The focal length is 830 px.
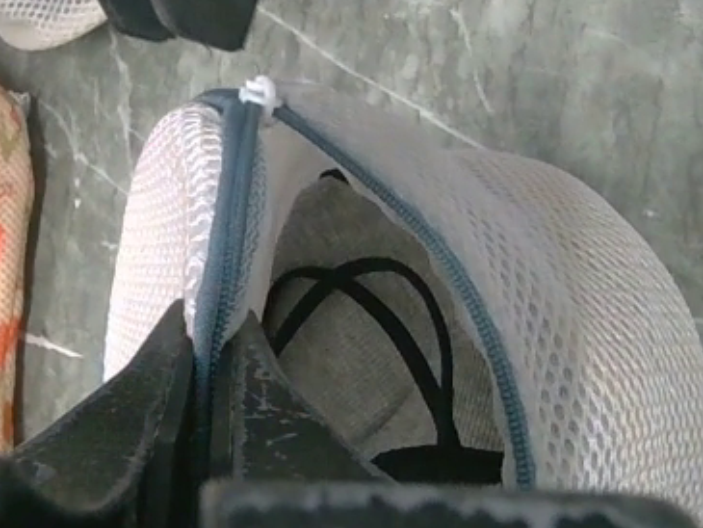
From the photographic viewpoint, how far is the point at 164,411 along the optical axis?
0.093 meters

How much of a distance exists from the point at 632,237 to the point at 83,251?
0.256m

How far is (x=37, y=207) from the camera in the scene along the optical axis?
40.5cm

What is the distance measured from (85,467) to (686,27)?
0.265 meters

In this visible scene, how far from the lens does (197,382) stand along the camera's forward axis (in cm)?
10.6

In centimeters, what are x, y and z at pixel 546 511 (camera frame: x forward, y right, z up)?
(3.5, 0.8, -1.0)

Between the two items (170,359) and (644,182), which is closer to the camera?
(170,359)

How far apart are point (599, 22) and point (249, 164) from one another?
0.203 metres

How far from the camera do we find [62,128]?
40.6cm

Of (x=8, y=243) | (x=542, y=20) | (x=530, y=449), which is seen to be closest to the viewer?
(x=530, y=449)

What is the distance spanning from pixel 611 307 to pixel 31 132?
12.76 inches

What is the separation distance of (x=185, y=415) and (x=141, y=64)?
32.4 cm

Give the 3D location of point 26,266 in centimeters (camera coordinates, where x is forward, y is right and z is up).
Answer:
(40.2, -16.4, -0.2)

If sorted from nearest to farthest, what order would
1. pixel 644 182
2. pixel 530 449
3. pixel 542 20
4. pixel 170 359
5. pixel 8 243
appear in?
pixel 170 359, pixel 530 449, pixel 644 182, pixel 542 20, pixel 8 243

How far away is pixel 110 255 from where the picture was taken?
1.237 feet

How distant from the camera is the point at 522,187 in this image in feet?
0.690

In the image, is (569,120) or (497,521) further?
(569,120)

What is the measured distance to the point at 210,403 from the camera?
101 mm

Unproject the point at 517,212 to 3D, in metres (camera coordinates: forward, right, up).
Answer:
(0.194, 0.037, 0.012)

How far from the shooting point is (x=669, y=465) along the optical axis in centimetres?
19.7

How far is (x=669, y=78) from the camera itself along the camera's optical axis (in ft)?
0.928

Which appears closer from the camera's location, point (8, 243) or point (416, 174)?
point (416, 174)
